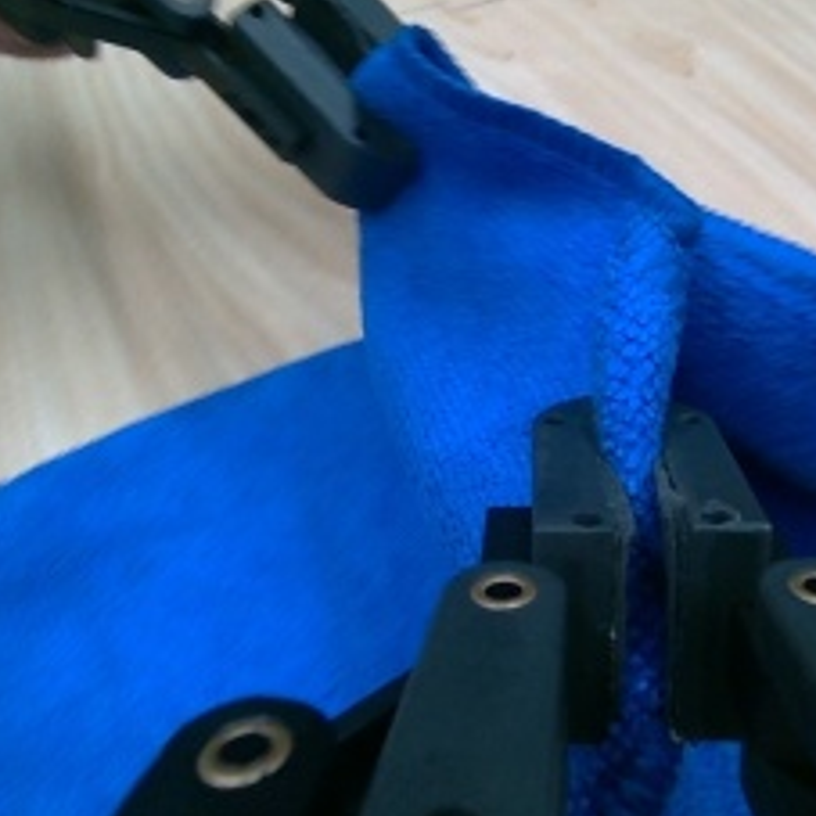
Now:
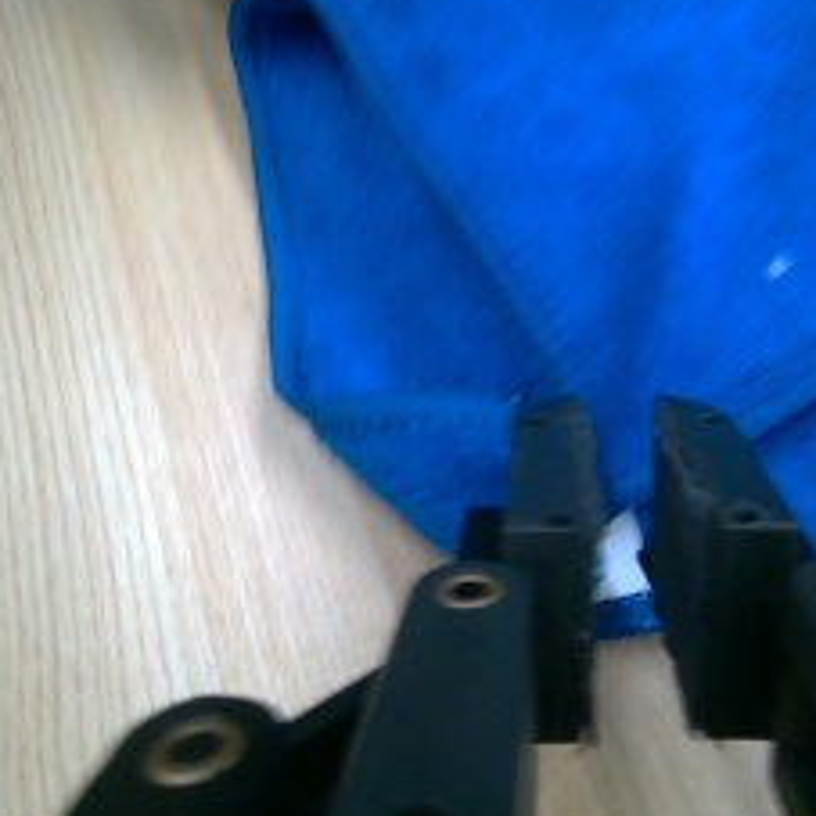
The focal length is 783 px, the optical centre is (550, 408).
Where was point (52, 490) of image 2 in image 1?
out of view
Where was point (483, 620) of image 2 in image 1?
on the gripper
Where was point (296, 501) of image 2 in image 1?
out of view
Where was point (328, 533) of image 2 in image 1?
out of view
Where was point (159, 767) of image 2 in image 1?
on the gripper
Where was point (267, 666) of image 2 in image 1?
out of view
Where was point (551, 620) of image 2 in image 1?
on the gripper
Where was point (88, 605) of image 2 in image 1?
out of view
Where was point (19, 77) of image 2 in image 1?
out of view
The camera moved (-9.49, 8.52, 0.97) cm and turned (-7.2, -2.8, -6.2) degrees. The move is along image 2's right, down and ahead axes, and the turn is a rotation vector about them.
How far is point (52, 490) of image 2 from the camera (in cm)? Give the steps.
In image 1: out of view, so can't triangulate
Depth: about 12.8 cm
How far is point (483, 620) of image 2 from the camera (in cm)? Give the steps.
In image 1: it moves with the camera, so can't triangulate
Depth: about 6.5 cm
